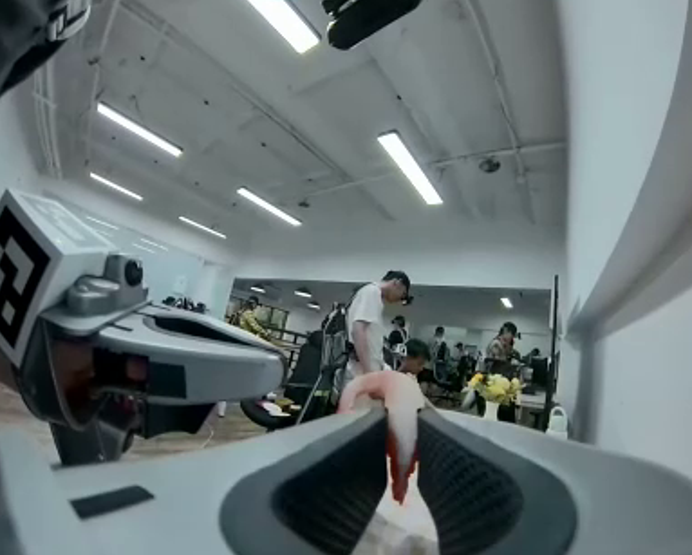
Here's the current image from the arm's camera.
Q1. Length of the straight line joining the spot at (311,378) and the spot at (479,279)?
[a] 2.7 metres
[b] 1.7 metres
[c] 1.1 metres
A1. a

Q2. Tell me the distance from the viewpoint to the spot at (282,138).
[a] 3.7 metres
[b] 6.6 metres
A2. a

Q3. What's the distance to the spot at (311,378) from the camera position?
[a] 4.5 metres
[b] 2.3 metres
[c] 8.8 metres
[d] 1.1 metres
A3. b

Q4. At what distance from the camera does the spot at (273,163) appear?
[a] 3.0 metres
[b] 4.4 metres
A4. b

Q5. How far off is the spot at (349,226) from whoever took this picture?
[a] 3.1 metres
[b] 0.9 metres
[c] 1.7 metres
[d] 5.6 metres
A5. d

